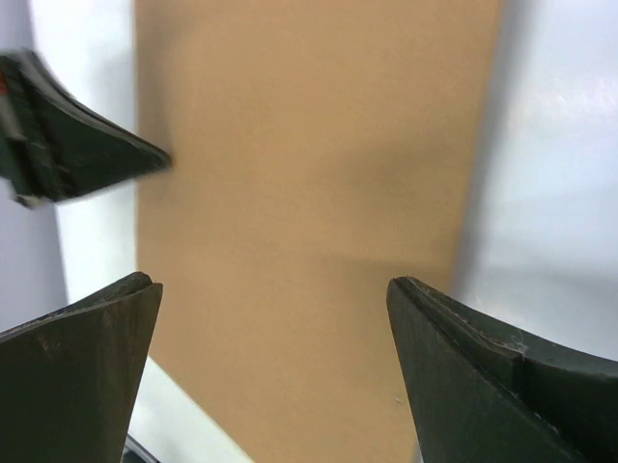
Operator: Let me know how far beyond the surface at (x=507, y=214) the board @ (x=308, y=174) sits along the viewing direction.
Robot: Around 5.8 centimeters, I think.
Operator: What's the depth of the surface at (x=525, y=249) in this frame?
Robot: I'd estimate 17.5 centimeters.
Operator: Can you tell how far the surface at (x=607, y=385) is from the camera?
Robot: It's roughly 5.4 centimeters from the lens.
Operator: What depth does the camera see the surface at (x=83, y=99) at?
Robot: It's about 42.4 centimeters away.
Operator: Under 30 centimeters from the camera, the surface at (x=491, y=189)?
Robot: yes
